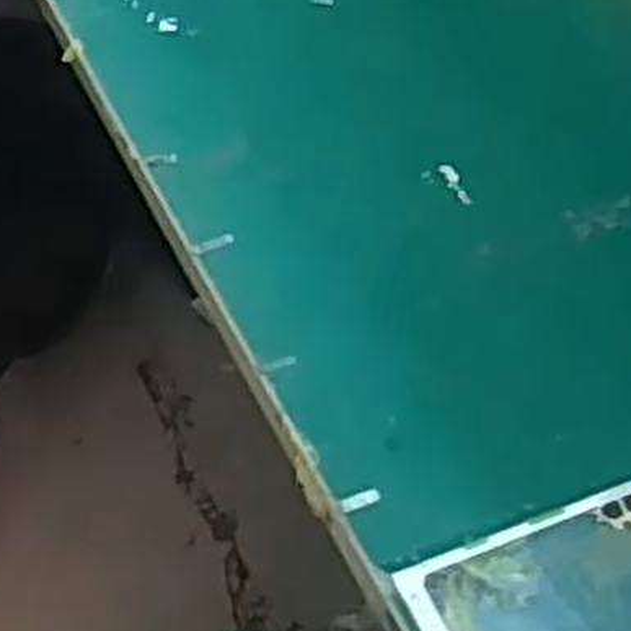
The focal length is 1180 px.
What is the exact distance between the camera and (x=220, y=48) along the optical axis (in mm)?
736

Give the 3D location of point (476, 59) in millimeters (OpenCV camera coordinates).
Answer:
(104, -164, 746)

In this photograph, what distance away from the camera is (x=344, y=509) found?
526 mm

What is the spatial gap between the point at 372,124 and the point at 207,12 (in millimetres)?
145

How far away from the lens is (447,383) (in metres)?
0.584

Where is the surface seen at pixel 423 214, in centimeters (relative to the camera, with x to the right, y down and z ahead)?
(6.0, -5.7, 65.7)

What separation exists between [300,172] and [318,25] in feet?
0.457

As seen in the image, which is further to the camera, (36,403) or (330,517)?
(36,403)

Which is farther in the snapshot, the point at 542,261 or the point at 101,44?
the point at 101,44

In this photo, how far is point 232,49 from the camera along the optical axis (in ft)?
2.411

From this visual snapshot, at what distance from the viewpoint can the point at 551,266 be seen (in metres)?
0.637

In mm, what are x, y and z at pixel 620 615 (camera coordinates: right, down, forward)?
(124, 122, 500)

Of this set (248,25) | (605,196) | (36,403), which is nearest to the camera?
(605,196)

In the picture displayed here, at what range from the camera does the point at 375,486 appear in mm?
537

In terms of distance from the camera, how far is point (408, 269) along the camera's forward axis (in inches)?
24.92

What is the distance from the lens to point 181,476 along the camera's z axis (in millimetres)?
1428

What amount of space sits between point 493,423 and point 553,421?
2.9 centimetres

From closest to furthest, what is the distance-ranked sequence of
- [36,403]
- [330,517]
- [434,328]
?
1. [330,517]
2. [434,328]
3. [36,403]

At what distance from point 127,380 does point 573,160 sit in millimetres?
910

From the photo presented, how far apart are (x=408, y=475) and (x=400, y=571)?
0.052 metres

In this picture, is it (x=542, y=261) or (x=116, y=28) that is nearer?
(x=542, y=261)

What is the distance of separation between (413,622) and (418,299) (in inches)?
7.33

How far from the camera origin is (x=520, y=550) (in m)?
0.516
